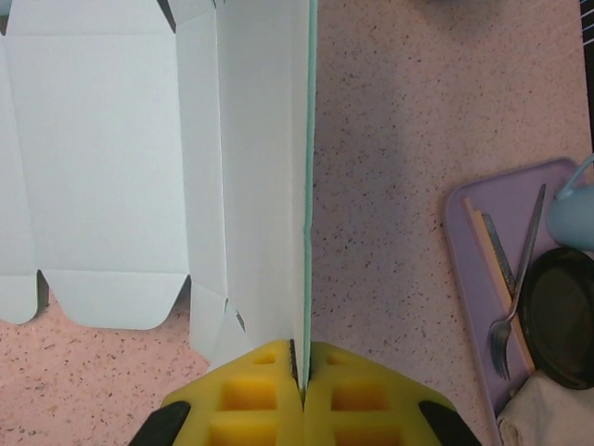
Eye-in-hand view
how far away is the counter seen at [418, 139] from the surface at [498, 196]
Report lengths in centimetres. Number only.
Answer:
11.5
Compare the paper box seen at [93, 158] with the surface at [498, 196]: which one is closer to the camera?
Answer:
paper box seen at [93, 158]
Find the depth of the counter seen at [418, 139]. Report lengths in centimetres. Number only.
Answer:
36.4
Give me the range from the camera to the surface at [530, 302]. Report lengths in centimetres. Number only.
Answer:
38.2
